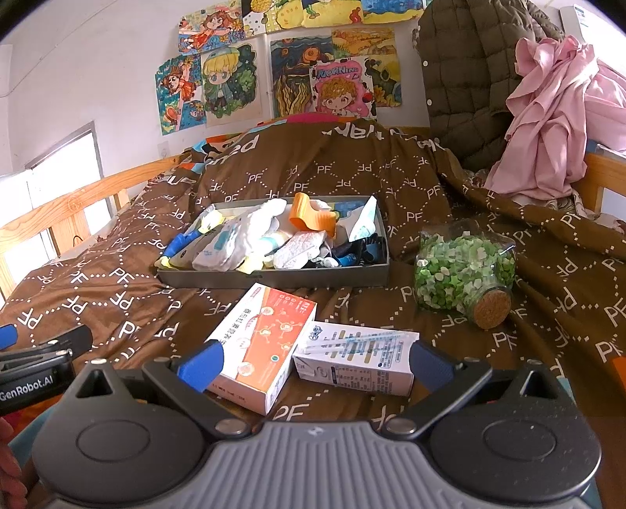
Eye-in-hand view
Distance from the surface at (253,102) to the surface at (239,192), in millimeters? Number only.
676
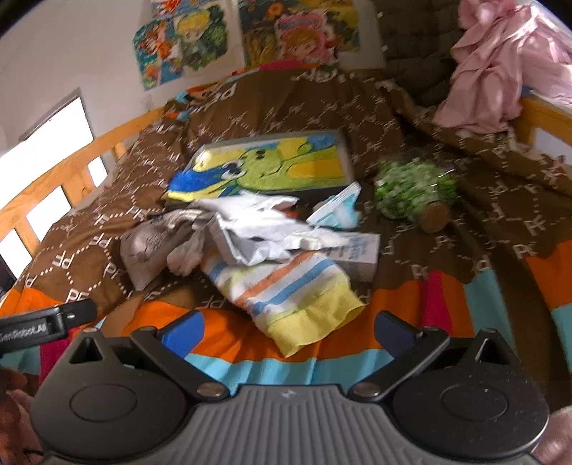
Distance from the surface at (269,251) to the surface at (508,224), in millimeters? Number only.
308
